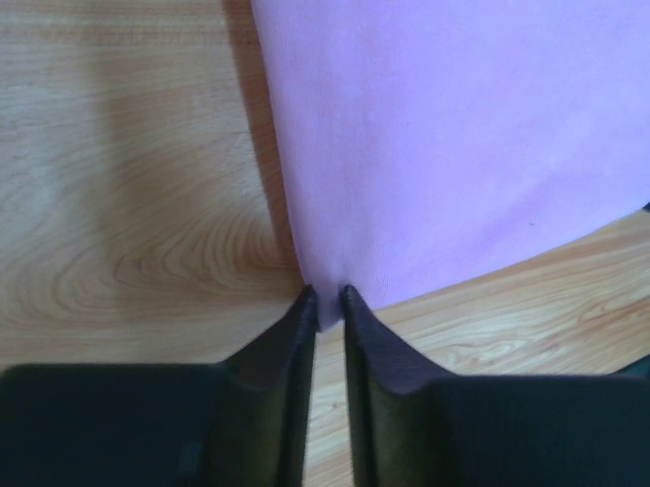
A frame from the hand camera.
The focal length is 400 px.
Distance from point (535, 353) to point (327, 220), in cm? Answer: 18.7
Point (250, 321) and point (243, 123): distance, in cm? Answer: 6.9
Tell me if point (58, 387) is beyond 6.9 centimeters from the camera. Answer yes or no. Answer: No.
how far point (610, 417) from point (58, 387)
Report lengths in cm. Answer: 4.5
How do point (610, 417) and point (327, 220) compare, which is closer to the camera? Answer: point (610, 417)
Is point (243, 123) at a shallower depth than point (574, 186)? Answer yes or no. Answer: Yes.
